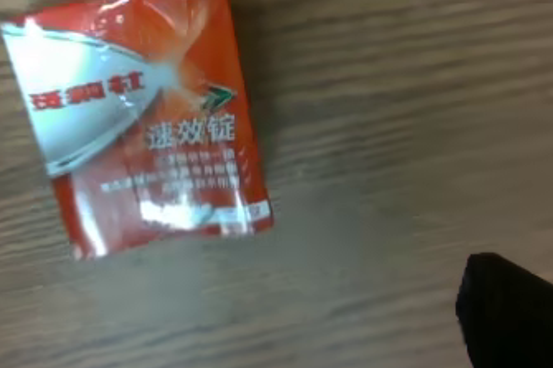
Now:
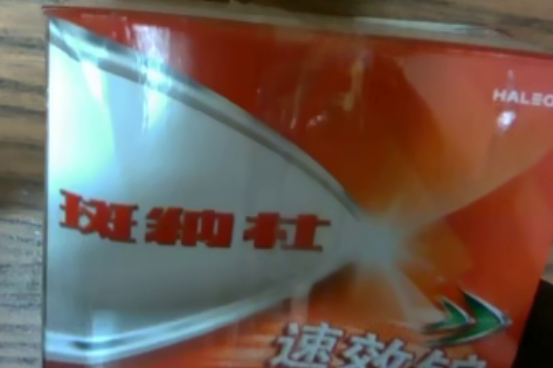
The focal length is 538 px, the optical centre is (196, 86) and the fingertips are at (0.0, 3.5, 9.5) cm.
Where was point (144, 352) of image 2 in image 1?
[90, 158]
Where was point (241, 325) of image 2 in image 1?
[127, 133]
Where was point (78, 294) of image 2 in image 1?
[51, 140]
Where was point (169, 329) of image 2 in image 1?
[96, 143]
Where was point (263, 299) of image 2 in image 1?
[131, 117]
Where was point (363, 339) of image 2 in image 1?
[181, 123]
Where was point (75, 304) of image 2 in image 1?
[51, 145]
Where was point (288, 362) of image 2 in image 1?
[156, 146]
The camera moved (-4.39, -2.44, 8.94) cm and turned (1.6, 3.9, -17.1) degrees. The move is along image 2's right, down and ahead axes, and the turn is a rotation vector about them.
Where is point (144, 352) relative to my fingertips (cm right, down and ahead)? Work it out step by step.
In image 1: (90, 158)
Lens distortion: small
With the camera's turn undone = (90, 158) rotated by (-1.6, -3.9, 17.1) degrees = (32, 134)
Parallax in y = 134 - 352 = -218 px
Pixels from centre = 134 - 86 = 48 px
Depth = (focal length * move down - pixels from centre * move ahead) / parallax = (538 * (-2.44) - 48 * 8.94) / (-218) = (-1312.72 - 429.12) / (-218) = -1741.84 / (-218) = 8.0 cm
Right of the camera = (x - centre x) * depth / focal length = (144 - 196) * 8.0 / 538 = -0.8 cm
Down from the camera = (y - centre y) * depth / focal length = (352 - 86) * 8.0 / 538 = 4.0 cm
From the fingertips = (right, down, depth) - fingertips = (-0.8, 4.0, 8.0) - (0.0, 3.5, 9.5) = (-0.8, 0.5, -1.5) cm
Would closing now pinch that exact spot? yes
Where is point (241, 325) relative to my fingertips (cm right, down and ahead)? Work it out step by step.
In image 1: (127, 133)
Lens distortion: small
With the camera's turn undone = (127, 133) rotated by (-1.6, -3.9, 17.1) degrees = (76, 120)
Parallax in y = 120 - 325 = -205 px
Pixels from centre = 120 - 86 = 34 px
Depth = (focal length * move down - pixels from centre * move ahead) / parallax = (538 * (-2.44) - 34 * 8.94) / (-205) = (-1312.72 - 303.96) / (-205) = -1616.68 / (-205) = 7.9 cm
Right of the camera = (x - centre x) * depth / focal length = (241 - 196) * 7.9 / 538 = 0.7 cm
Down from the camera = (y - centre y) * depth / focal length = (325 - 86) * 7.9 / 538 = 3.5 cm
From the fingertips = (right, down, depth) - fingertips = (0.7, 3.5, 7.9) - (0.0, 3.5, 9.5) = (0.7, 0.0, -1.6) cm
Would closing now pinch that exact spot? yes
